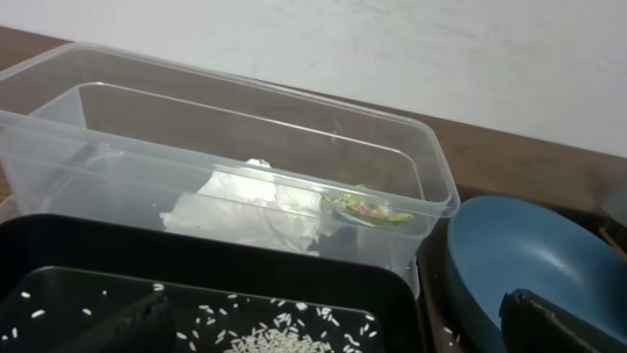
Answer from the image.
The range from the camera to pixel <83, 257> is 0.262m.
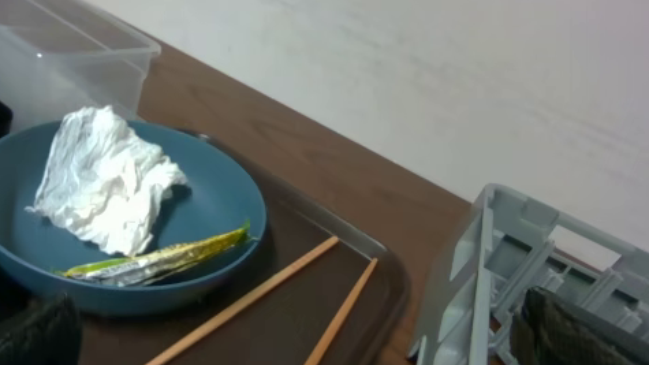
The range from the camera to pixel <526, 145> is 0.567m.
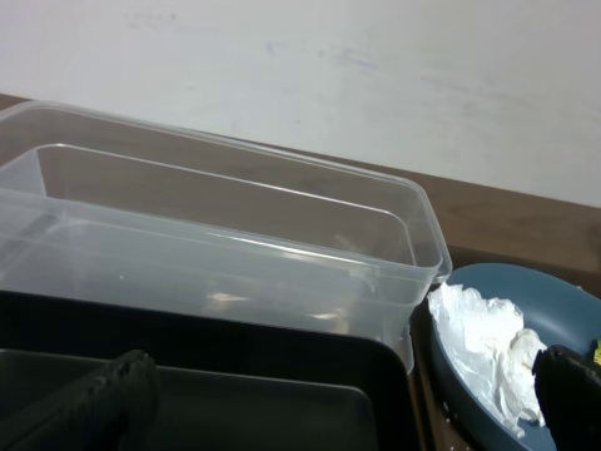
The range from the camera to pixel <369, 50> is 0.532m.
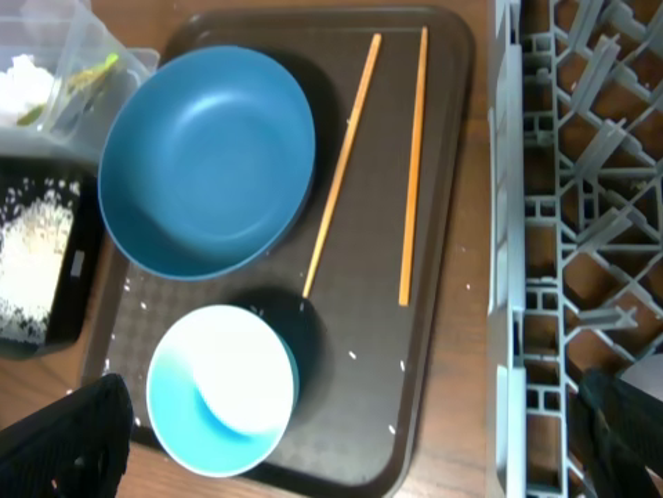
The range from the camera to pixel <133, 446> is 0.390m.
